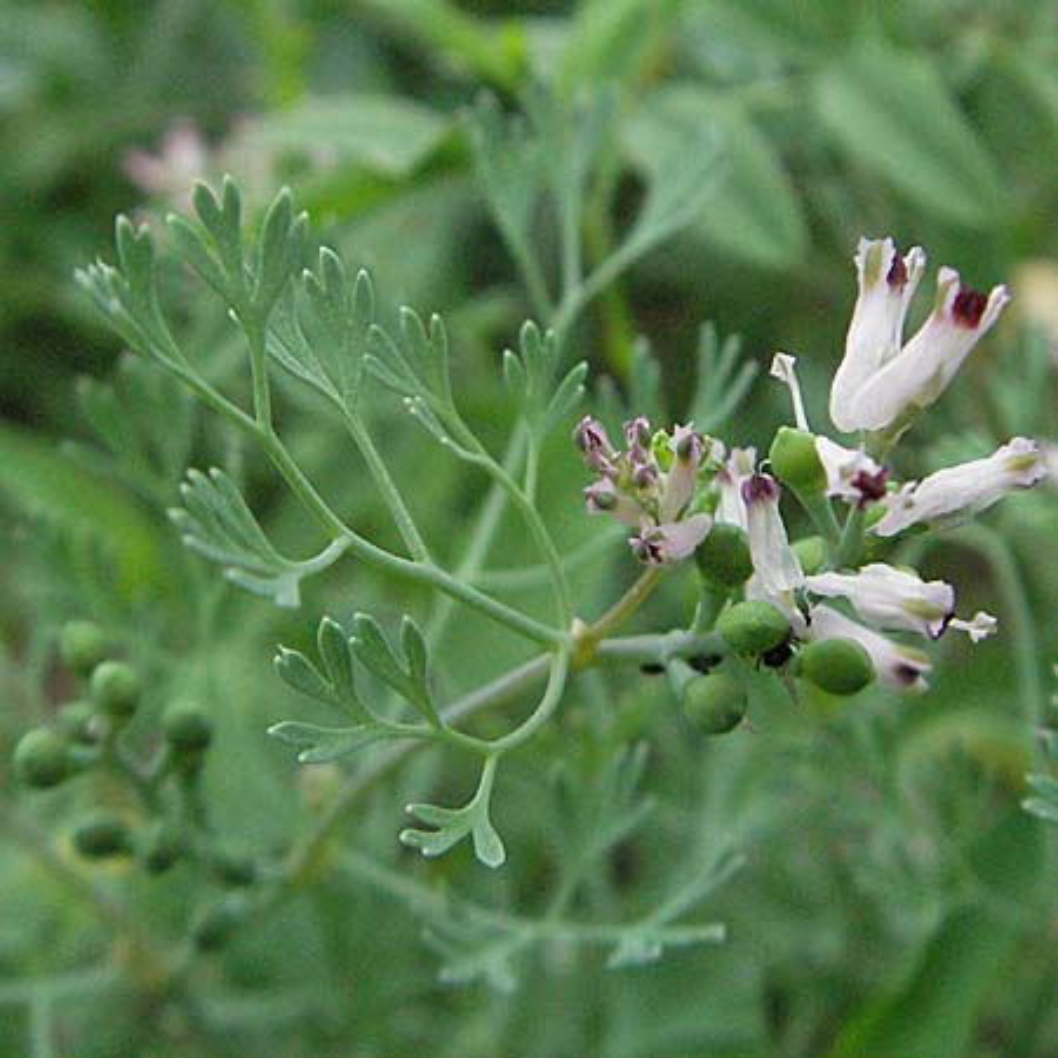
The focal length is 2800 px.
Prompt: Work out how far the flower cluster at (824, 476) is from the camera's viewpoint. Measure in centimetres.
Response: ~9.0 centimetres

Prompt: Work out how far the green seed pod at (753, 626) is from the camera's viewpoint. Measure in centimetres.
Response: ~8.9 centimetres

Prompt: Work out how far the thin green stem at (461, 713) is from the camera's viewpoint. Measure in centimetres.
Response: ~9.9 centimetres

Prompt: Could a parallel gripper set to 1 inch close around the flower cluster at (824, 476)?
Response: yes

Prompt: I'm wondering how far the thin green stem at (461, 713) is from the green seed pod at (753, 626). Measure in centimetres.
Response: ~1.4 centimetres

